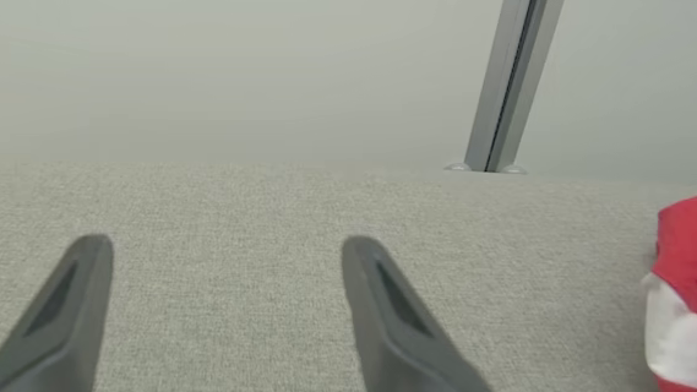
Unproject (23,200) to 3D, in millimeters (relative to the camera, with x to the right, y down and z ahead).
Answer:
(-210, 3, 363)

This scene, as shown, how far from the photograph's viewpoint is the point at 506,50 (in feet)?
2.425

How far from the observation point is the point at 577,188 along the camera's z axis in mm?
465

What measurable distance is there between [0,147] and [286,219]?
21.89 inches

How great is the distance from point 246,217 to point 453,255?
0.404 feet

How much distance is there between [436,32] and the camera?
2.355 feet

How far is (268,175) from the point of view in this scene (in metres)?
0.436

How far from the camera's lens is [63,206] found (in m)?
0.361

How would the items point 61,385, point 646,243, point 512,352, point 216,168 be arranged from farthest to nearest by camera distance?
point 216,168 → point 646,243 → point 512,352 → point 61,385

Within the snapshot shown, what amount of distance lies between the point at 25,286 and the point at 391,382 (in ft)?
0.863

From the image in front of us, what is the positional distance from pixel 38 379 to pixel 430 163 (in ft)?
2.438

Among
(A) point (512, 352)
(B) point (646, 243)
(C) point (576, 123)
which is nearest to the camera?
(A) point (512, 352)

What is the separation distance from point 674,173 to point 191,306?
0.730m

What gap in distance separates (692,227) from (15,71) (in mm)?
707

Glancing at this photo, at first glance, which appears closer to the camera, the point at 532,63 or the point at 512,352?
the point at 512,352

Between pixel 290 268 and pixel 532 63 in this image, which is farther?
pixel 532 63

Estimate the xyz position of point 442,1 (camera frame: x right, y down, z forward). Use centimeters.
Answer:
(10.2, -21.5, 70.2)

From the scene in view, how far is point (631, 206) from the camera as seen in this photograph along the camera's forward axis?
44.3 cm

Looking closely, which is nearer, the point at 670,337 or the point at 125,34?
the point at 670,337

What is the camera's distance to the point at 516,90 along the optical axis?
76.9 cm

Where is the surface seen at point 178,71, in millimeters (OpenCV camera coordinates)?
(-205, -150, 709)

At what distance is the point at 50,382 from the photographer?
71 mm

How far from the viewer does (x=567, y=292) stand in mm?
331
